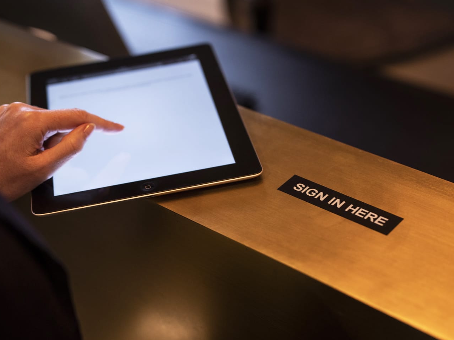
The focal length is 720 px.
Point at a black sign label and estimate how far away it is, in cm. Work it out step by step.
Pixel: (341, 205)
Edges: (285, 183), (396, 225)
Size in pixels = √((396 − 285)² + (225 − 183)²) = 119 px
Real size ≈ 9.0 cm
Depth = focal length × real size ÷ size in pixels = 720 × 9.0 ÷ 119 = 54.5 cm
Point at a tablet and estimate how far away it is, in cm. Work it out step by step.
Pixel: (153, 131)
Edges: (32, 192), (239, 117)
Size in pixels = √((239 − 32)² + (192 − 117)²) = 220 px
Real size ≈ 18.4 cm
Depth = focal length × real size ÷ size in pixels = 720 × 18.4 ÷ 220 = 60.2 cm
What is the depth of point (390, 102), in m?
0.781
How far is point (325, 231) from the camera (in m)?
0.531
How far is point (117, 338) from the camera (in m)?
0.726
